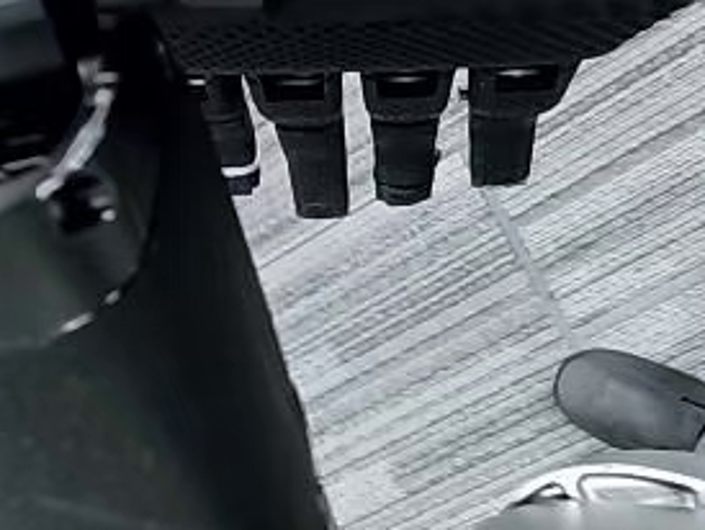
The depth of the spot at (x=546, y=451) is 62.2 cm.
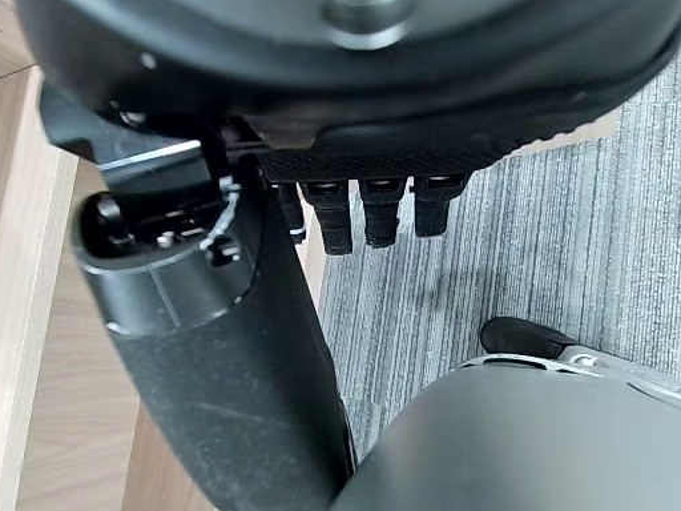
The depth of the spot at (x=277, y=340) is 7.3 cm.
